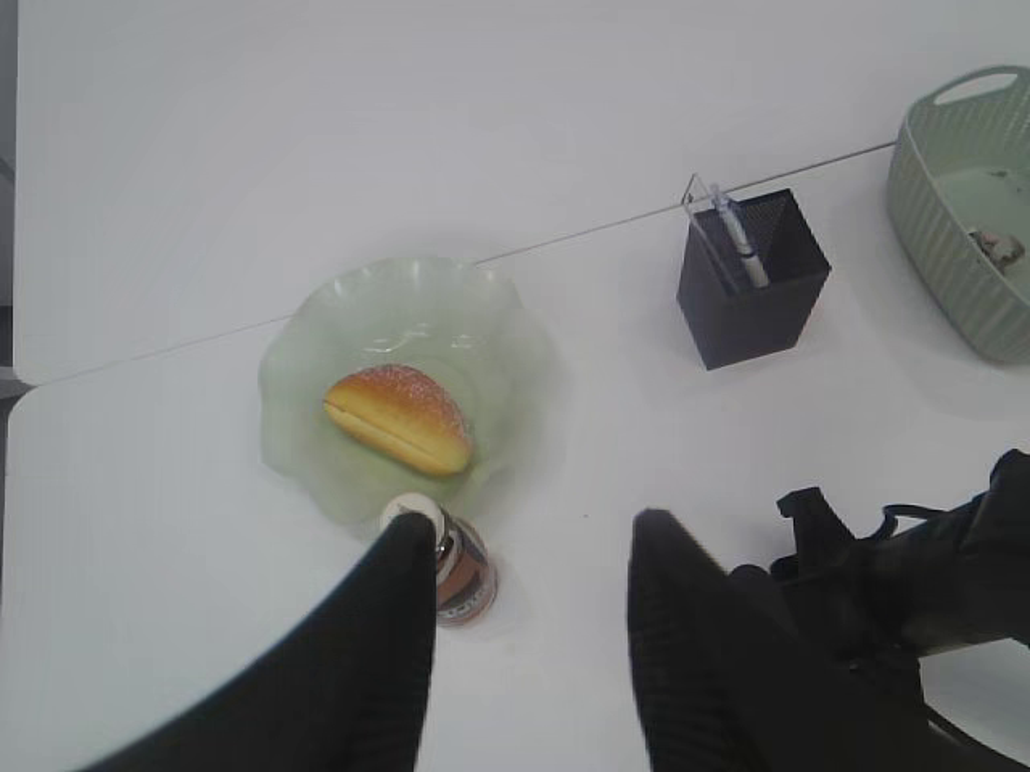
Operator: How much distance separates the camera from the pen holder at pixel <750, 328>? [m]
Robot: About 0.564 m from the camera.
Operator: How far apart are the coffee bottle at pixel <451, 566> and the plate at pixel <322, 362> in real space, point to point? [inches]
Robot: Around 9.2 in.
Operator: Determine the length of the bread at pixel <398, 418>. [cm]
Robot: About 10.9 cm.
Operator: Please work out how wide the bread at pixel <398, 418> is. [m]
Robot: Just about 0.062 m.
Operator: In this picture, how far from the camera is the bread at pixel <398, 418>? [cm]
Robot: Estimated at 54.8 cm.
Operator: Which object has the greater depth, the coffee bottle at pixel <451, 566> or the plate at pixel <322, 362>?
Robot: Farther: the plate
